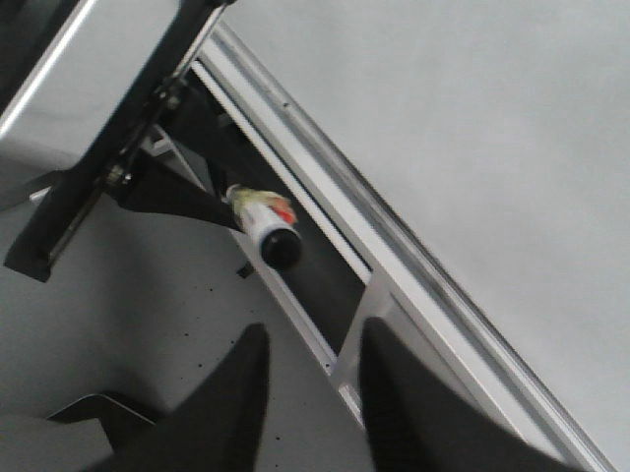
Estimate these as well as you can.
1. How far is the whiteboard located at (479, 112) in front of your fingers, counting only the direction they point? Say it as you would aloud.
Ten centimetres
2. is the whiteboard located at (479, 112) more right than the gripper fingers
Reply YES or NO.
YES
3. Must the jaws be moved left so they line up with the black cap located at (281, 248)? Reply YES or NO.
YES
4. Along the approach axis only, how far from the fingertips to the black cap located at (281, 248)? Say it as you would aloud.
Seven centimetres
